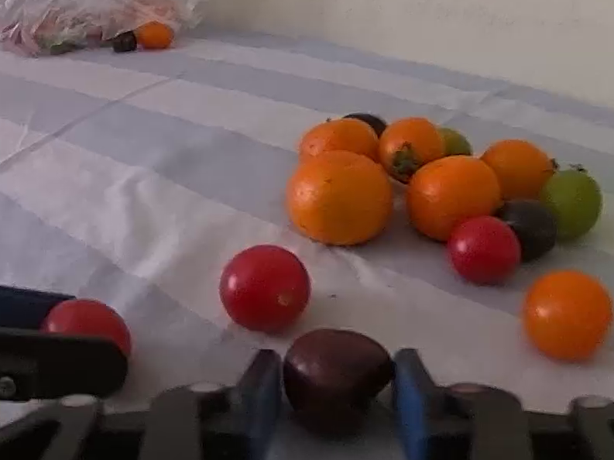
<question>Going sideways from the left border of the picture to the small orange fruit at (453,189), would the path cross the smooth orange fruit at (341,196)'s horizontal position?</question>
<answer>Yes</answer>
<question>If a pointer landed on the smooth orange fruit at (341,196) when it was meant for the small orange fruit at (453,189), which direction would correct it, right or left?</question>
<answer>Right</answer>
